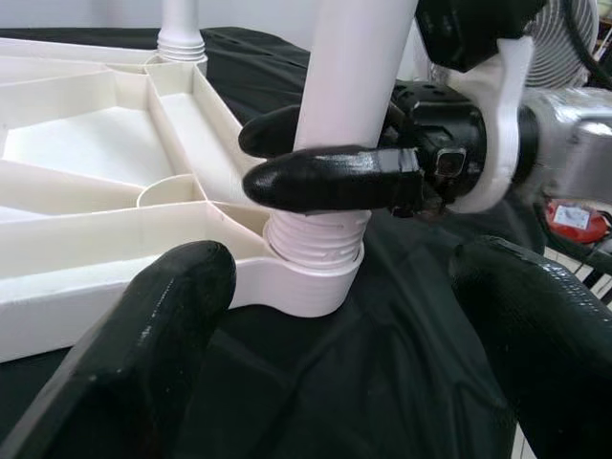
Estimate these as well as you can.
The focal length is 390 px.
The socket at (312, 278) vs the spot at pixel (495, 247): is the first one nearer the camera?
No.

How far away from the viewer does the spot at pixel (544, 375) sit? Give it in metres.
0.066 m.

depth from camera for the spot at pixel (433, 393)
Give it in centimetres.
17.6 cm.

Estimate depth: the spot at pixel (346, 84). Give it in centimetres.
14.1 cm.

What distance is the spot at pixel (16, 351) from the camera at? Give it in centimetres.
15.3 cm.

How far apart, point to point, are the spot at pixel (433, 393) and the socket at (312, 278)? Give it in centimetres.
7.5 cm.

